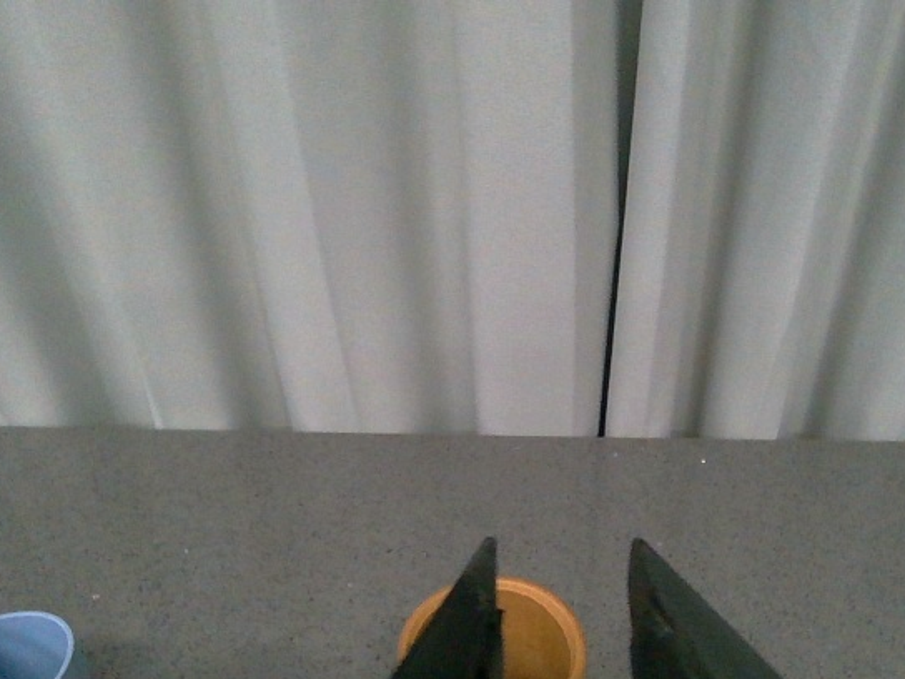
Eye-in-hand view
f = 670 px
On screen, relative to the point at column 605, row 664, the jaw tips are higher.
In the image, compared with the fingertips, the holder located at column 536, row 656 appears lower.
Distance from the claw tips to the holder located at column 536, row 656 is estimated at 24.2cm.
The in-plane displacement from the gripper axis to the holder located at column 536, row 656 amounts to 1.2cm right and 19.6cm down.
